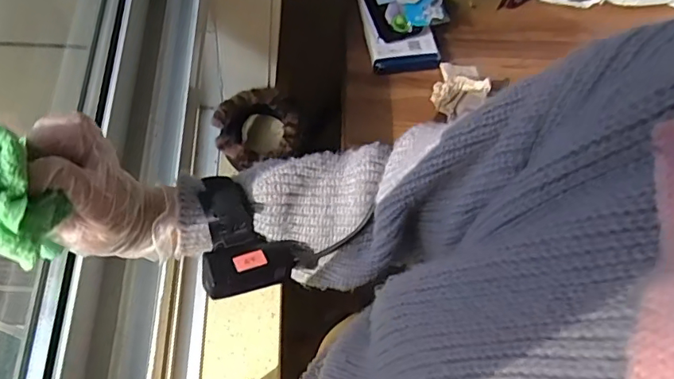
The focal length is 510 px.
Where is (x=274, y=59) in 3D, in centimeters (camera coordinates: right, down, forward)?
(-11.6, -22.8, 91.2)

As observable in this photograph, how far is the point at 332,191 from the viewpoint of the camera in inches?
15.91

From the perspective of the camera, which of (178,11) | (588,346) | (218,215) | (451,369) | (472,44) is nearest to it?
(588,346)

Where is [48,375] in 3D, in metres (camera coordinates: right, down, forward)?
(-0.229, 0.149, 0.362)

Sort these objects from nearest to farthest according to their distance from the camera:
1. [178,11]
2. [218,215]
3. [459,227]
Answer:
1. [459,227]
2. [218,215]
3. [178,11]

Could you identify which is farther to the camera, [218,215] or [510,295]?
[218,215]

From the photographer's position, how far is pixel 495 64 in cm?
97.4

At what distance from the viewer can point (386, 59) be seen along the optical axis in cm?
90.7

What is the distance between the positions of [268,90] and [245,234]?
595mm

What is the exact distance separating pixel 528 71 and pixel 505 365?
860 millimetres

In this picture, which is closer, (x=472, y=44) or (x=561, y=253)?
(x=561, y=253)

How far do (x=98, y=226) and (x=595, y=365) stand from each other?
285 mm

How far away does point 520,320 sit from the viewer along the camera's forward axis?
21.9 cm

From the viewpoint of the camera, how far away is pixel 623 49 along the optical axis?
26.6 cm

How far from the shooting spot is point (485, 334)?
0.225m

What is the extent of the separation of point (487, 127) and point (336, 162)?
0.133 meters

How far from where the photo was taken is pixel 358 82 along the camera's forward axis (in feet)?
3.004

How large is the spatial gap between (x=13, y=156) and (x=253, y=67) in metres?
0.697

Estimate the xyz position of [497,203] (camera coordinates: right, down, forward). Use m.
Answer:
(0.080, 0.008, 0.283)

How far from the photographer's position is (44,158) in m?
0.274

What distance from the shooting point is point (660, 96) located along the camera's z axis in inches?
8.79

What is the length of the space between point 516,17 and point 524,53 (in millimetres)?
83

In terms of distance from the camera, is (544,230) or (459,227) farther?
(459,227)
